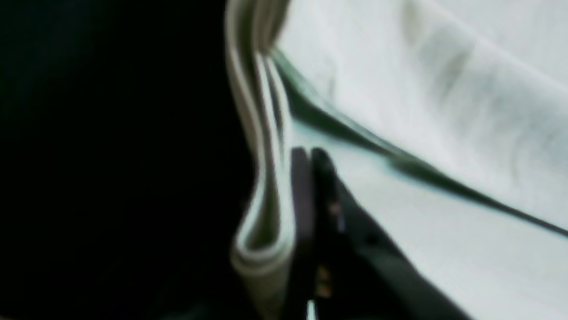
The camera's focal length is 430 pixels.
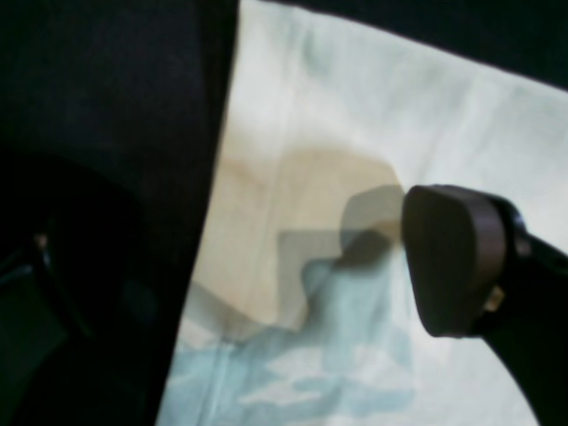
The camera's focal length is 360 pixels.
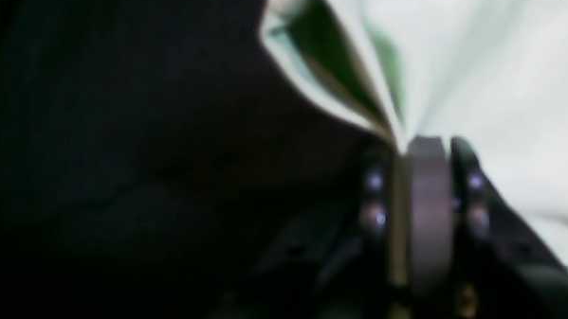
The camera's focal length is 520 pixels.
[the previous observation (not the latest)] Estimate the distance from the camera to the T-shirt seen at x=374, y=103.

roughly 11.8 cm

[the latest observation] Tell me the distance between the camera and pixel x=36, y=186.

roughly 28.0 cm

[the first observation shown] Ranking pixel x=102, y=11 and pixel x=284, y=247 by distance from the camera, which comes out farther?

pixel x=102, y=11

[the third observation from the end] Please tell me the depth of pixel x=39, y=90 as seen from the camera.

roughly 12.0 cm

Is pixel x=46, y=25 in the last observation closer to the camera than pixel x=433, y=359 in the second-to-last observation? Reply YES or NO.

NO

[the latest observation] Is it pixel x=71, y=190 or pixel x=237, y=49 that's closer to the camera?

pixel x=237, y=49

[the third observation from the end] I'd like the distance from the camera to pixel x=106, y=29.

roughly 12.4 cm

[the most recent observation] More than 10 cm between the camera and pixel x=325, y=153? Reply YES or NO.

YES

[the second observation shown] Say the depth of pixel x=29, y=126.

roughly 11.3 cm

